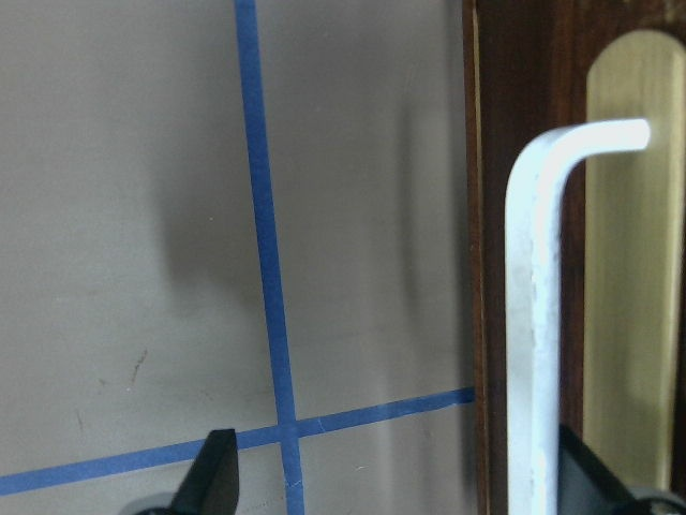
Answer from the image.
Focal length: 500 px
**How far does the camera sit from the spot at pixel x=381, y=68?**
around 26.3cm

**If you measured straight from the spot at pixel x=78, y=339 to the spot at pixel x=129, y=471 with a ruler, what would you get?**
around 7.5cm

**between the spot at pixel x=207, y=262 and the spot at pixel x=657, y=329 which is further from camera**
the spot at pixel x=207, y=262

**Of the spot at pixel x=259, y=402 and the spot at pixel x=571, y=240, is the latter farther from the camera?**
no

